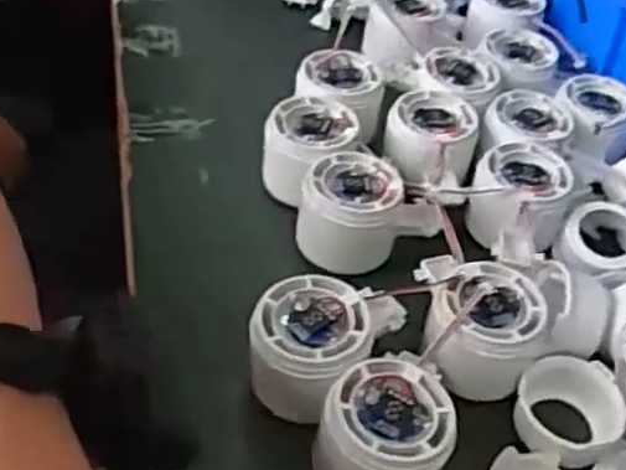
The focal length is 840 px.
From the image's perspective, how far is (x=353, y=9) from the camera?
66.6cm

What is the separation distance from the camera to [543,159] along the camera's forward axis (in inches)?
20.22

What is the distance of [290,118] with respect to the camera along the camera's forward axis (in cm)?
51.9

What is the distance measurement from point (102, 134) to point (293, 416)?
0.374 metres

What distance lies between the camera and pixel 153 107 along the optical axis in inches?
23.28

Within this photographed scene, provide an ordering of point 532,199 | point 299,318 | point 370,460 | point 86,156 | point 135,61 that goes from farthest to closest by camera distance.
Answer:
point 86,156
point 135,61
point 532,199
point 299,318
point 370,460

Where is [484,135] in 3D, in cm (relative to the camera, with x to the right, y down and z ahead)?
(10.8, -6.3, 52.4)

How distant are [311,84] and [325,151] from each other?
68 mm

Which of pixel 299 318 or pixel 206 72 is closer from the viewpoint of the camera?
pixel 299 318

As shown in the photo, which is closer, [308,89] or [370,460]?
[370,460]

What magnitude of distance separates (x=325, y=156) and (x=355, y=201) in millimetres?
38

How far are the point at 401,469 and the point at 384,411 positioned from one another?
0.028 metres

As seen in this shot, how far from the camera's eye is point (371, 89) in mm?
549

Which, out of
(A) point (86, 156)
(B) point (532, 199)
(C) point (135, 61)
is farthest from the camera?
(A) point (86, 156)

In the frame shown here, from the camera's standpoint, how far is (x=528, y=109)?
0.549 metres

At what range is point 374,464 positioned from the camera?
35.7 cm

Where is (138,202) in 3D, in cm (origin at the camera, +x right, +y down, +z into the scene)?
(-11.1, -2.1, 54.0)

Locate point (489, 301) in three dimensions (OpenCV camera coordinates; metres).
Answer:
(0.089, 0.034, 0.425)

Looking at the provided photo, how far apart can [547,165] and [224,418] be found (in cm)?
24.3

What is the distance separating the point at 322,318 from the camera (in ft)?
1.345

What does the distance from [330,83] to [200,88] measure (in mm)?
114

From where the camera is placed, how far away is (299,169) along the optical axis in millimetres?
507
